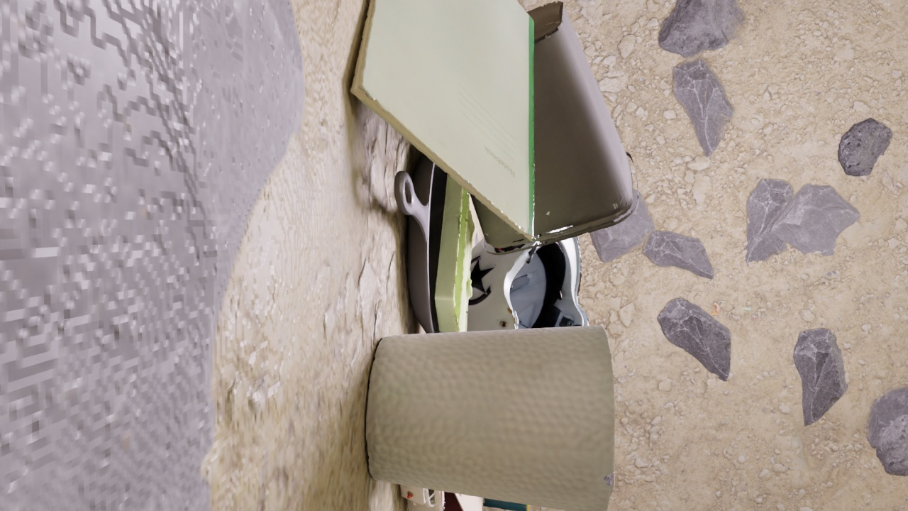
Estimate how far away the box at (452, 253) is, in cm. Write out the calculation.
Endpoints: (461, 186), (445, 332)
Real span ≈ 15.5 cm
Span in the image = sqrt((461 - 445)^2 + (332 - 186)^2) = 147 px
Focal length ≈ 650 px
Depth = focal length * real span / span in the image = 650 * 15.5 / 147 = 68.5 cm
